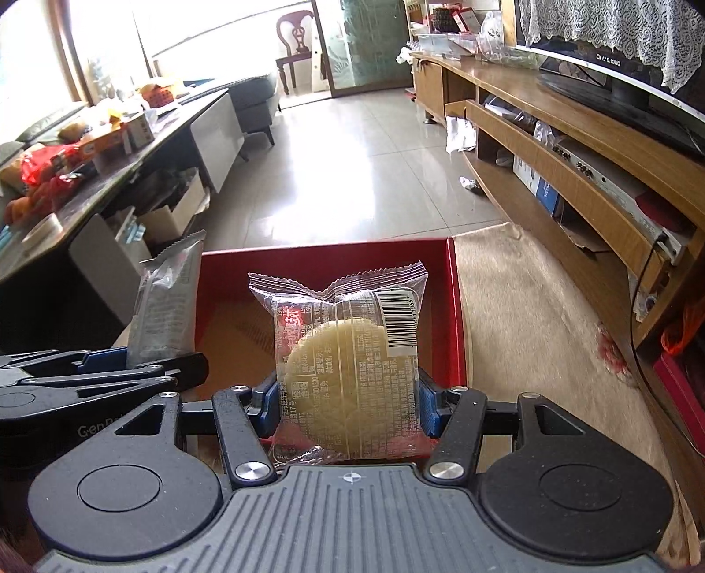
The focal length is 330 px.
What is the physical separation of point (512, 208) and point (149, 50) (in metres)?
2.819

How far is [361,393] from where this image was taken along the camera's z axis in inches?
4.38

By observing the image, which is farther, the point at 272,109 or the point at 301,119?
the point at 301,119

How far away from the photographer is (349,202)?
1.008m

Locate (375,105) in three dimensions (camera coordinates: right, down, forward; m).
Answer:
(0.151, -1.224, 1.844)

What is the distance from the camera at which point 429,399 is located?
9.8 cm

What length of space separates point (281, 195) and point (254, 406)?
1.126 m

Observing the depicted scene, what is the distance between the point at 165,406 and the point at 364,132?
1.649 meters

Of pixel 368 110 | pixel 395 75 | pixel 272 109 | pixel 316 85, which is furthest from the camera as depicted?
pixel 316 85

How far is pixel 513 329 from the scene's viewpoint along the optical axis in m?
0.273

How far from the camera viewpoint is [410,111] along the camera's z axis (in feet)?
5.467

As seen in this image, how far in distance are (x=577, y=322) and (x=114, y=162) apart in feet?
3.234

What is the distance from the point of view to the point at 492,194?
70.4cm

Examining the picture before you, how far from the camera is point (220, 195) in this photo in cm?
123.6

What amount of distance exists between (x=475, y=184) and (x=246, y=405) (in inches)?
39.53

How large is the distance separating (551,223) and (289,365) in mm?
688

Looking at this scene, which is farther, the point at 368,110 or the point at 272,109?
the point at 368,110

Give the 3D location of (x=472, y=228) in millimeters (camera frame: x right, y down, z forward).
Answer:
(317, -183, 816)

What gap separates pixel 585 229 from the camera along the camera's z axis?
0.560m

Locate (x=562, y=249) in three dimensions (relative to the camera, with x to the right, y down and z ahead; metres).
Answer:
(0.410, -0.094, 0.543)

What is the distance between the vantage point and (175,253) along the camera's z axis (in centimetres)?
18.2

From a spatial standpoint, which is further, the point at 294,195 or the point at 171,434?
the point at 294,195

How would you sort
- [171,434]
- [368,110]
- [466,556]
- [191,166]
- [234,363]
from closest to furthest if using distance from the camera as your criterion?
1. [466,556]
2. [171,434]
3. [234,363]
4. [191,166]
5. [368,110]
